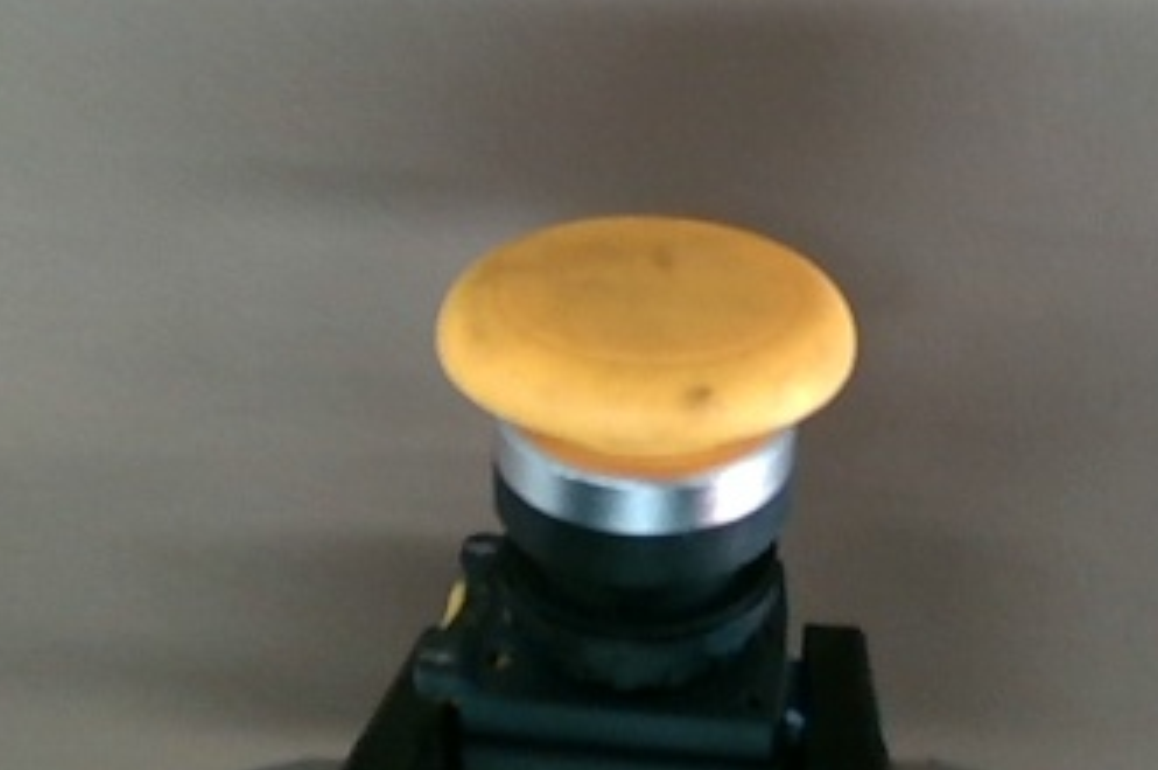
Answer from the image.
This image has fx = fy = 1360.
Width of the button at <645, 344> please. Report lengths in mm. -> 39 millimetres or so.
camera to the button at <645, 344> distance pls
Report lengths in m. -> Somewhere near 0.124 metres.
